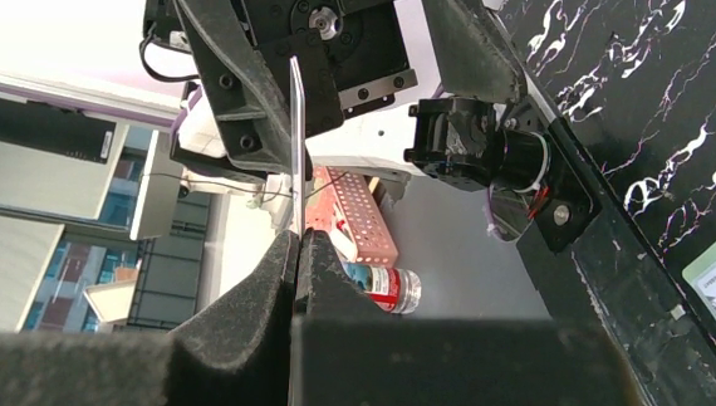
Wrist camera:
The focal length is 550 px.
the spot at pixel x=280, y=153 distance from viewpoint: 22.4 cm
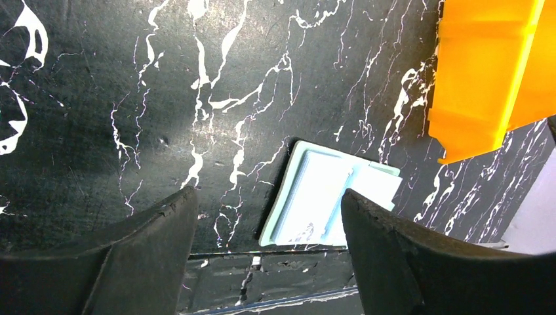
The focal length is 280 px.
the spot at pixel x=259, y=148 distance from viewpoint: 23.1 cm
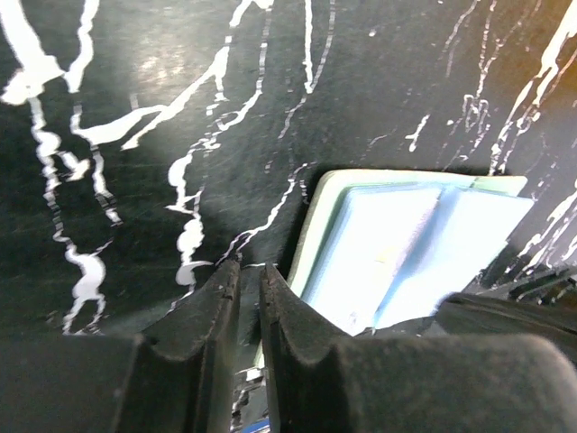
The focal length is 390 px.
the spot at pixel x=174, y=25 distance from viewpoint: 9.0 cm
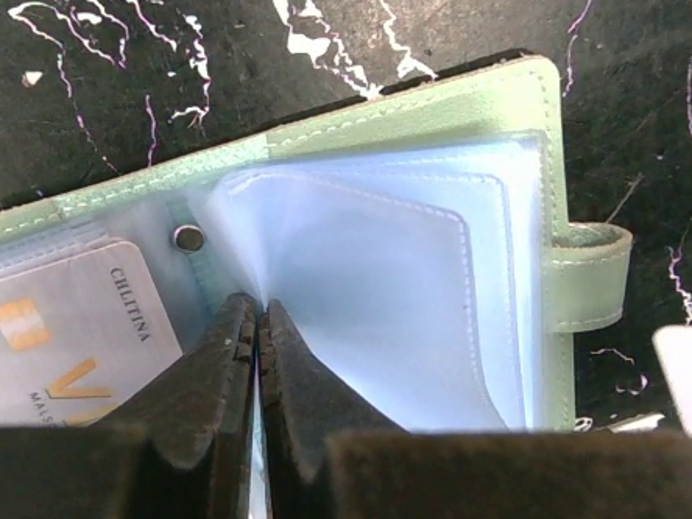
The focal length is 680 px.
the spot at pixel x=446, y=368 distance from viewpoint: 15.3 cm
